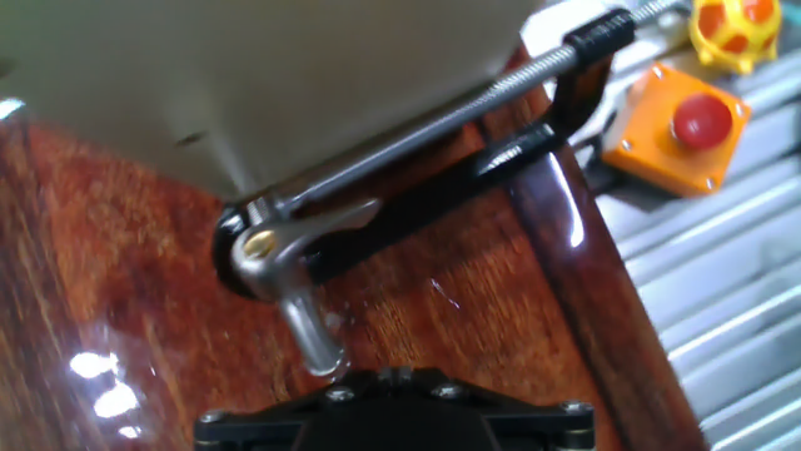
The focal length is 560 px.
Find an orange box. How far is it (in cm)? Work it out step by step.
Pixel: (677, 132)
Edges: (624, 108), (731, 156)
Apparent span = sqrt((731 - 624)**2 + (156 - 108)**2) = 117 px
True span ~ 7.9 cm
Depth = focal length * true span / apparent span = 560 * 7.9 / 117 = 37.8 cm
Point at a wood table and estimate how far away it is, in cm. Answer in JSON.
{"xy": [113, 238], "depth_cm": 44.1}
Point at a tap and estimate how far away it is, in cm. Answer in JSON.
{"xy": [290, 278], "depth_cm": 26.8}
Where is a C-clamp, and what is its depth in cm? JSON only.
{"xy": [502, 148], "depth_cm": 41.4}
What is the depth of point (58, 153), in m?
0.444
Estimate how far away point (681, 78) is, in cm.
40.3
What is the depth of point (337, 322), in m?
0.442
